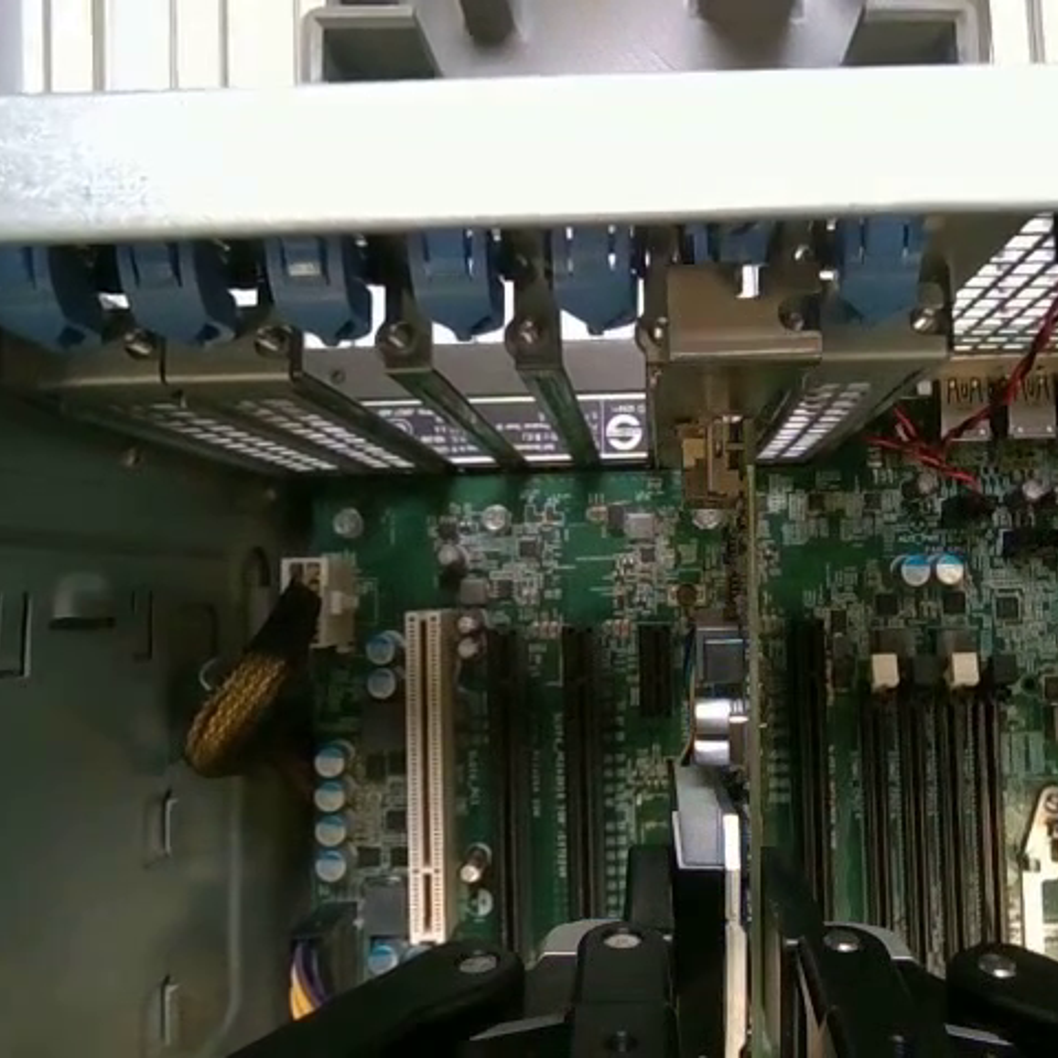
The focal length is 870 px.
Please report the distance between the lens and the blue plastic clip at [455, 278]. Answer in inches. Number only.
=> 4.8
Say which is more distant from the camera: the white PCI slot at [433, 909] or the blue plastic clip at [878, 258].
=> white PCI slot
